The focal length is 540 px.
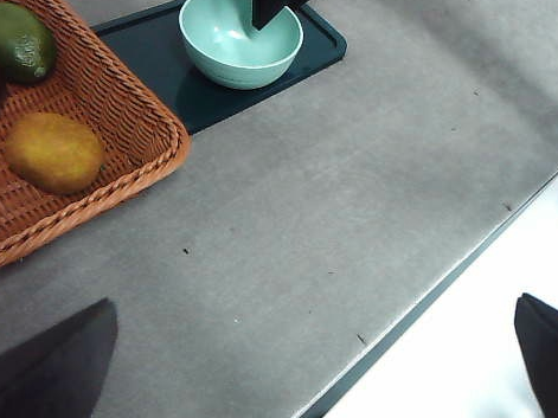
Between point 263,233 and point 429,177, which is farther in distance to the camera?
point 429,177

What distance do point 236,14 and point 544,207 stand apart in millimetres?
382

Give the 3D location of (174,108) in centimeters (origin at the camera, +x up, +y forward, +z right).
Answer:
(9.7, 52.4, -10.0)

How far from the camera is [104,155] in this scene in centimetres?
47.5

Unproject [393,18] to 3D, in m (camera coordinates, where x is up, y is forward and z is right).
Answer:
(0.243, 0.667, 0.146)

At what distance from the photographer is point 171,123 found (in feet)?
1.42

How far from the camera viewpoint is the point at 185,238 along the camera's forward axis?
1.489ft

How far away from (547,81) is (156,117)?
1.628 ft

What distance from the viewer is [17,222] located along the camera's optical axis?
0.43 m

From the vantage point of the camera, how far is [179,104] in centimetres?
52.6

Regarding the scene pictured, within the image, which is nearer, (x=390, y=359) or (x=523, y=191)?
(x=390, y=359)

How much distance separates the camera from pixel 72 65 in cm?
48.6

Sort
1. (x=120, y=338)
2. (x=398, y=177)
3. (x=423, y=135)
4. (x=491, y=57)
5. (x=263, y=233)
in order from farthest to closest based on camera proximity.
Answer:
(x=491, y=57) > (x=423, y=135) > (x=398, y=177) > (x=263, y=233) > (x=120, y=338)

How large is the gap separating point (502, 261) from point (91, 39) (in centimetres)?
42.0

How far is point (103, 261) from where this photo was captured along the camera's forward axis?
433 millimetres

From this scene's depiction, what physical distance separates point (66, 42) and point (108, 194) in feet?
0.57

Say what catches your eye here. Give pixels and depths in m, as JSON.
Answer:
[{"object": "wicker basket", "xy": [149, 123], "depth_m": 0.445}]

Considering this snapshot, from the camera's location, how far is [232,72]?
1.679 feet
